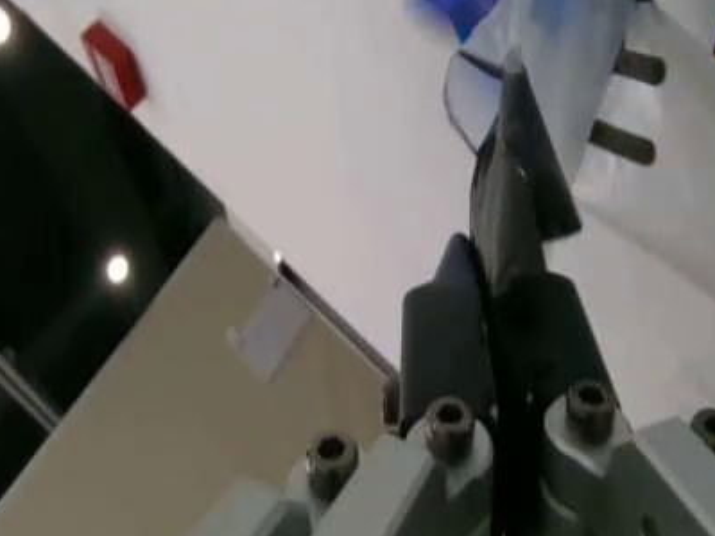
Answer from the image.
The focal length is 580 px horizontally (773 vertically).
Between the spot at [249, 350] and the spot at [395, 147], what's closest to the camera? The spot at [395, 147], I think.
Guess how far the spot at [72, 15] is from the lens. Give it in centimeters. It's roughly 104.8 cm from the lens.
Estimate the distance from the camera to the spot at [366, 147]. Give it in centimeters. It's about 68.7 cm away.
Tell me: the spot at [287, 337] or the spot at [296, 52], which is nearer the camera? the spot at [296, 52]
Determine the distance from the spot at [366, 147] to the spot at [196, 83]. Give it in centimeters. Around 32.3 cm.
